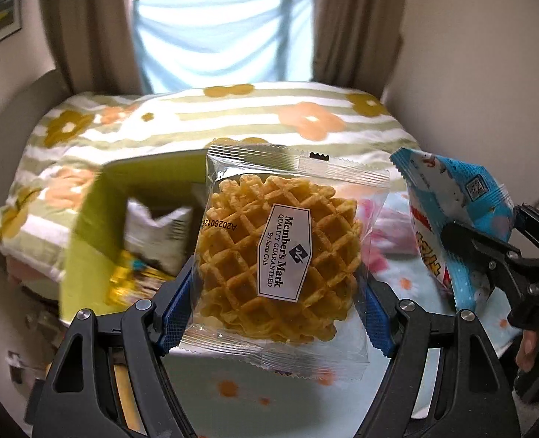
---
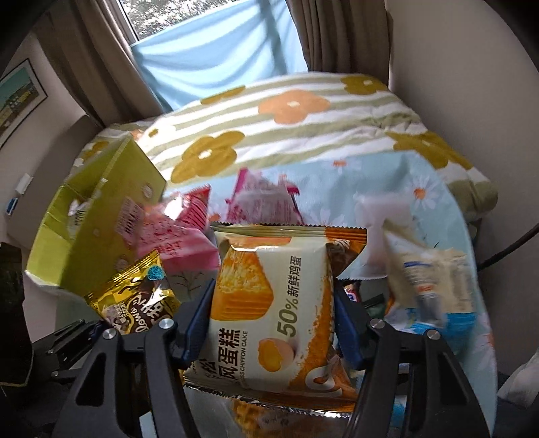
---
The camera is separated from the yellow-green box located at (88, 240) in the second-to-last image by 0.221 m.
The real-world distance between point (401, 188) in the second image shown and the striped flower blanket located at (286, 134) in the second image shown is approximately 0.431 m.
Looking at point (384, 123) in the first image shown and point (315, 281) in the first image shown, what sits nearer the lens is point (315, 281) in the first image shown.
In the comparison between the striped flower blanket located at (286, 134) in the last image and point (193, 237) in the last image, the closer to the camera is point (193, 237) in the last image.
